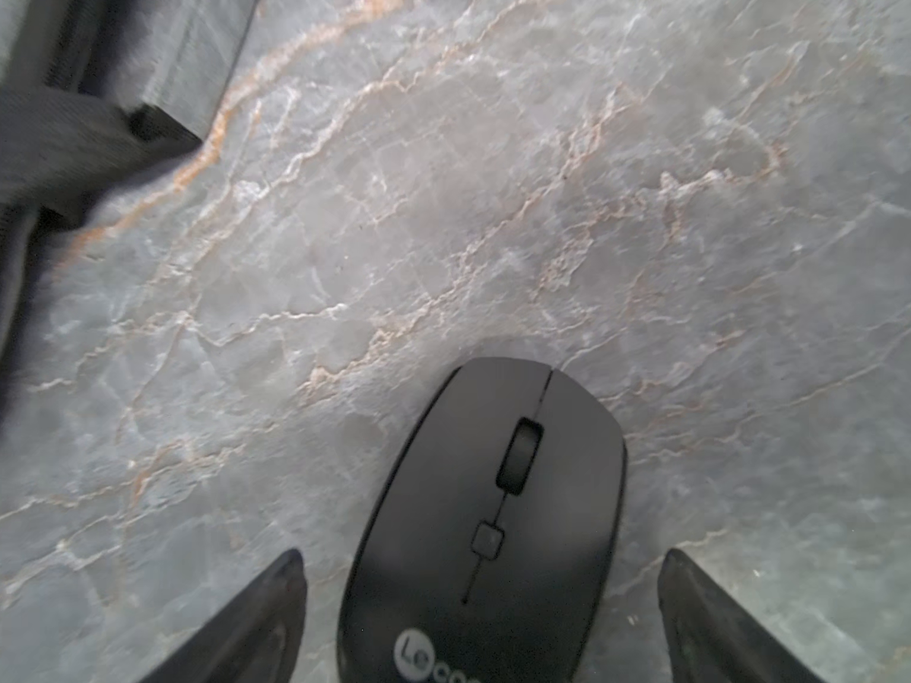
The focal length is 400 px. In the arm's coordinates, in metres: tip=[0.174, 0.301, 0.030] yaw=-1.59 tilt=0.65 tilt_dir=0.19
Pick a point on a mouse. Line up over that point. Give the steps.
Mouse: pixel (486, 542)
Going straight down, the gripper lands at: (478, 578)
Error right in the image ≈ 0.003 m
Error up in the image ≈ 0.008 m
Image right, in the arm's axes = (cos(yaw), sin(yaw)) = (cos(-1.59), sin(-1.59)) = (-0.019, -1.000)
Image up, in the arm's axes = (-sin(yaw), cos(yaw)) = (1.000, -0.019)
Move = error right × image right + error up × image up = 0.003 × (-0.019, -1.000) + 0.008 × (1.000, -0.019) = (0.008, -0.003) m
Target = tip + move = (0.174, 0.301) + (0.008, -0.003) = (0.182, 0.298) m
Length of the move = √(0.008² + (-0.003)²) = 0.009 m
Lined up before the move (within 0.02 m)? 0.009 < 0.02, so yes
